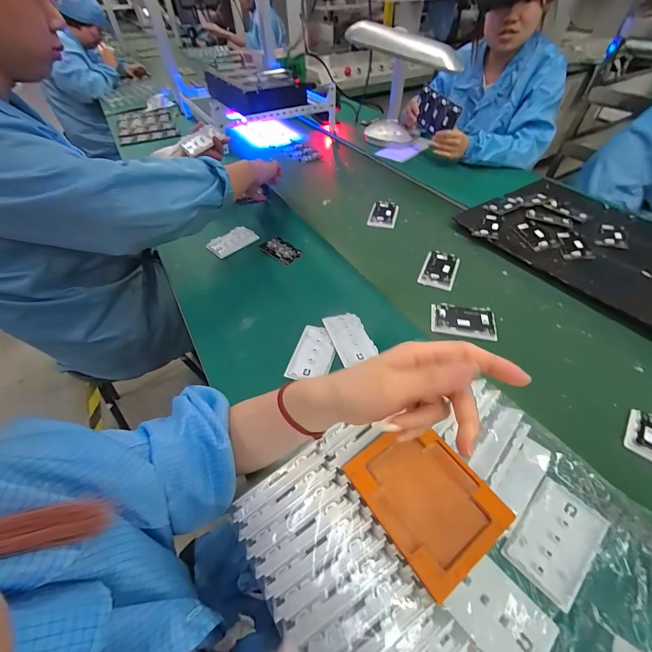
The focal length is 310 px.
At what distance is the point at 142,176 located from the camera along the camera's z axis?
0.447 m

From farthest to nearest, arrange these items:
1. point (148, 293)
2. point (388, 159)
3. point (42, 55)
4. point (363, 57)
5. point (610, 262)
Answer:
point (363, 57) > point (388, 159) > point (148, 293) > point (610, 262) > point (42, 55)

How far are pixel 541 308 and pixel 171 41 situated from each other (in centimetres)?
224.5

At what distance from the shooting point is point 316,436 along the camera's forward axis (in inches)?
11.07

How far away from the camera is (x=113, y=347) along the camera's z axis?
2.113 ft

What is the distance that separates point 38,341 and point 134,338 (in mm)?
152

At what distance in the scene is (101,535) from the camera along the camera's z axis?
195 millimetres

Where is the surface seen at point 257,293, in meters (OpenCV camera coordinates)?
(-0.138, -0.065, 0.614)

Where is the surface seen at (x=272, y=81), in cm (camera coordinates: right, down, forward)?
(-15.9, -73.1, 91.1)

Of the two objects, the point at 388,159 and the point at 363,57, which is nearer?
the point at 388,159

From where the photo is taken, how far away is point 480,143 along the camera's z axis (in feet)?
2.755

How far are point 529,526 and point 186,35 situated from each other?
235.8 centimetres

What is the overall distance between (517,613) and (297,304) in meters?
0.504

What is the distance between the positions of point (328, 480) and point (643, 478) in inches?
14.73

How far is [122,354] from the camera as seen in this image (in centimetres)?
67.1

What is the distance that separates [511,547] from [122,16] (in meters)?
2.687

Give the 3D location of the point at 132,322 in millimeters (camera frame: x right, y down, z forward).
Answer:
(-416, -6, 654)

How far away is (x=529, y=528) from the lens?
328 mm

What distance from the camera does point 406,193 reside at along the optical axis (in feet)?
2.647

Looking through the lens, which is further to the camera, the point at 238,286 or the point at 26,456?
the point at 238,286

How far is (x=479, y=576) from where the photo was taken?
30.4 cm

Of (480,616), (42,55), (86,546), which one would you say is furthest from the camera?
(42,55)
